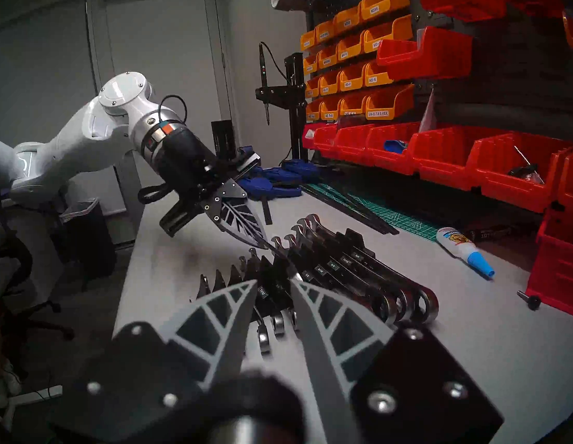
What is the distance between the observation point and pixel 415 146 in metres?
0.381

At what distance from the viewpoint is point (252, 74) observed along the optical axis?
1615 mm

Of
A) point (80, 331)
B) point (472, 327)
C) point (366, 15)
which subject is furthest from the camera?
point (80, 331)

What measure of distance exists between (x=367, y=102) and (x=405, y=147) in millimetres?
198

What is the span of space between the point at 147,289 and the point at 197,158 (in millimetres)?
191

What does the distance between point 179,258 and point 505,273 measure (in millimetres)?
457

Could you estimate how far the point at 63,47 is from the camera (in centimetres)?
151.4

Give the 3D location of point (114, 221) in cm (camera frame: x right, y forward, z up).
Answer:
(-165.6, 225.4, 0.3)

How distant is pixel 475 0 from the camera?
256 millimetres

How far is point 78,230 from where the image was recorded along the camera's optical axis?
1741 millimetres

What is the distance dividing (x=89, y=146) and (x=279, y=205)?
15.07 inches

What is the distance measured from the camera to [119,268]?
6.740 feet

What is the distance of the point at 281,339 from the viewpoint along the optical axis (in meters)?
0.234

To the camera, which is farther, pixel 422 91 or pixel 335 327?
pixel 422 91

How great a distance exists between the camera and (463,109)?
0.451 meters

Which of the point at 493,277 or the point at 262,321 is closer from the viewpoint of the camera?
the point at 262,321

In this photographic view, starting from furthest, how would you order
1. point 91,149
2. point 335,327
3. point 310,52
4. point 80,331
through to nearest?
1. point 80,331
2. point 310,52
3. point 91,149
4. point 335,327

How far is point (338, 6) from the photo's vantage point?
665 millimetres

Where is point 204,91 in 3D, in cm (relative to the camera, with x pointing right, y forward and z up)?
(-71.4, 208.6, 115.4)

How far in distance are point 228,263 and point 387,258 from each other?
225mm

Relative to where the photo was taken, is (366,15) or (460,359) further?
(366,15)

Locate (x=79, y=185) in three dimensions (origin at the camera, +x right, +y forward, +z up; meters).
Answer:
(-1.848, 1.986, 0.322)

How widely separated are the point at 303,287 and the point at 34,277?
240.6cm
